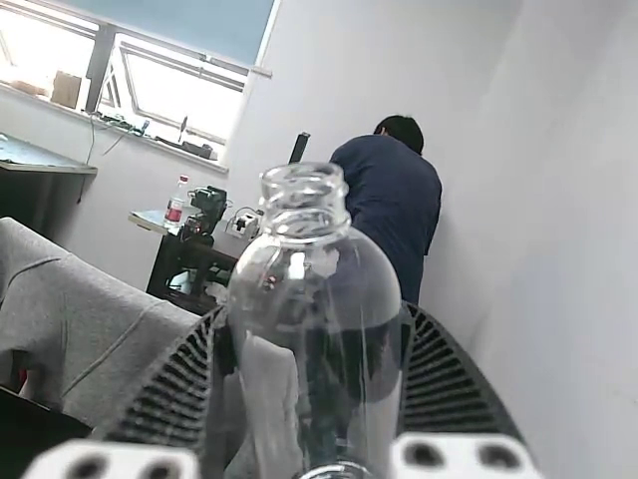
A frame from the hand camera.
**How far does the spot at [49, 76] lie from the point of view of this shot?**
roughly 260cm

**Estimate the camera's range to the spot at [36, 199].**
roughly 230cm

**The spot at [205, 228] — depth?**
roughly 181cm

**Looking at this photo, is the spot at [547, 38] or the spot at [615, 181] farther from where the picture was taken?**
the spot at [547, 38]

**Say the depth of the spot at [247, 180].**
roughly 268cm

